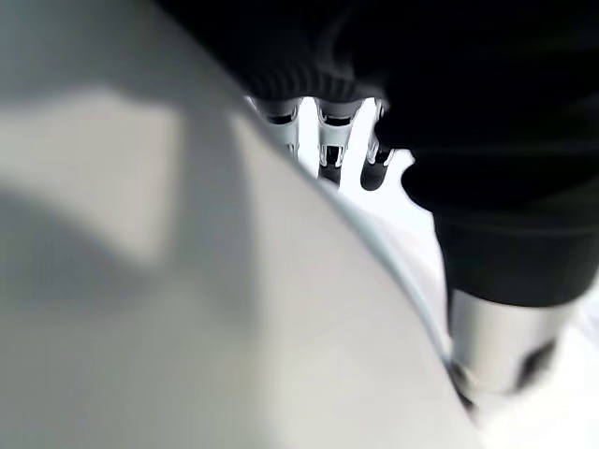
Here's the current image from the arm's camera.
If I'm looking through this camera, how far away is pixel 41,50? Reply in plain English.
Its depth is about 67 millimeters.
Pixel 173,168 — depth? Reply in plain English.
75 millimeters from the camera.
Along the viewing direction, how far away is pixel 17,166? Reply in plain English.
61 millimeters or so.
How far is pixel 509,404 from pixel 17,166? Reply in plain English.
About 130 millimeters, straight-line.
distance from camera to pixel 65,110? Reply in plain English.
Estimated at 68 millimeters.
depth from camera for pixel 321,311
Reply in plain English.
Depth: 79 millimeters.
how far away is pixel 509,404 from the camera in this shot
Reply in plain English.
Maybe 78 millimeters.
